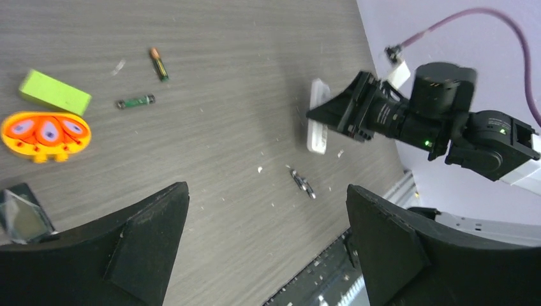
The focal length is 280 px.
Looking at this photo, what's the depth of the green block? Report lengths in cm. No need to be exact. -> 26 centimetres.
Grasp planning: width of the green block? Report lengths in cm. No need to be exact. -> 3 centimetres.
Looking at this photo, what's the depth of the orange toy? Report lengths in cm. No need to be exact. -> 25 centimetres.
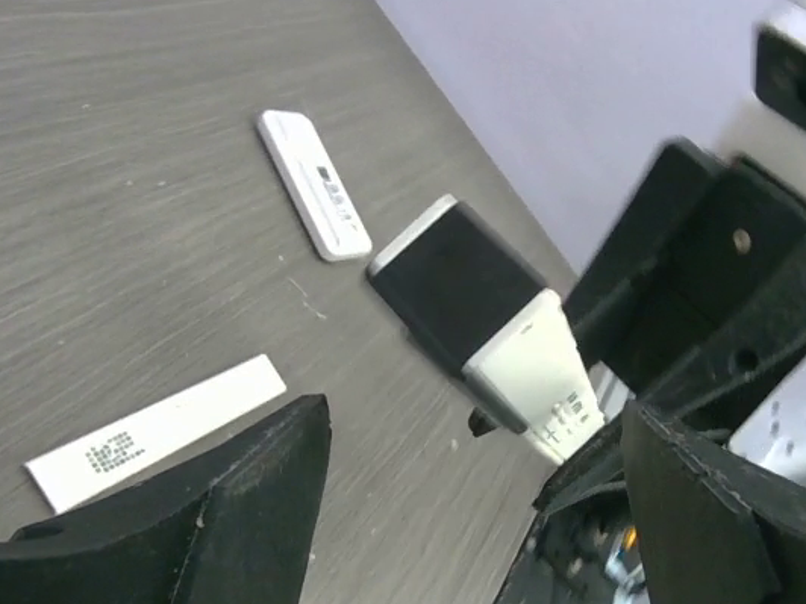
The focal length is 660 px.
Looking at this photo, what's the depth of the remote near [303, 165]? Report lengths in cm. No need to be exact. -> 51 centimetres.
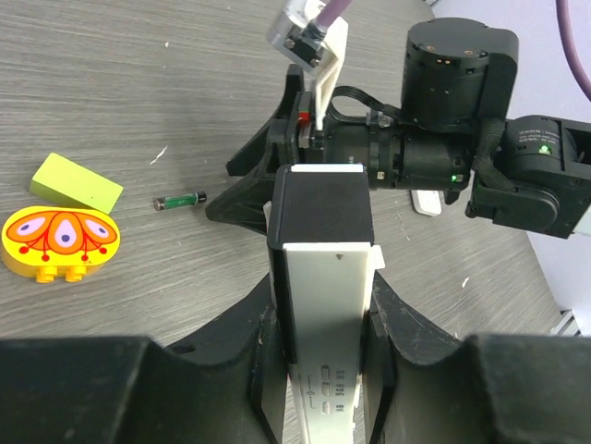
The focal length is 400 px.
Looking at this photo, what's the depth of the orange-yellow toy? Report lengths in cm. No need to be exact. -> 25 centimetres.
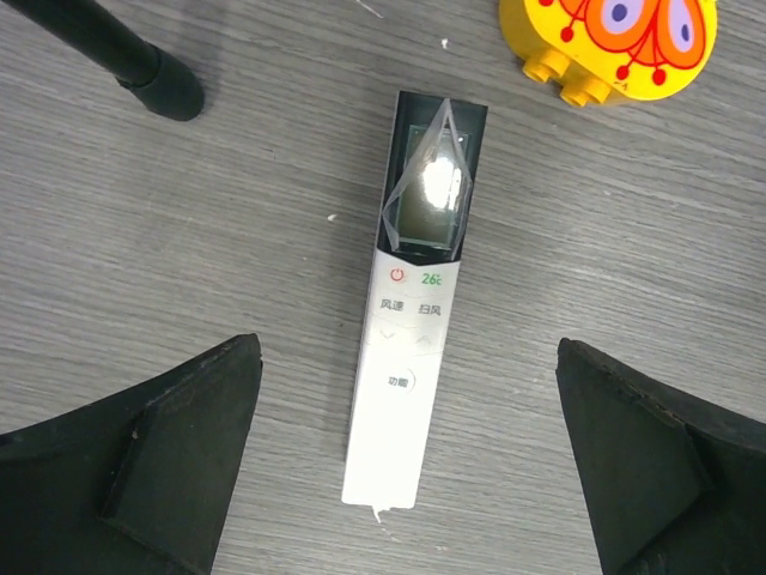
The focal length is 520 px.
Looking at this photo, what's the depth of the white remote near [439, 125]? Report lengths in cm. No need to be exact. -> 16 centimetres.
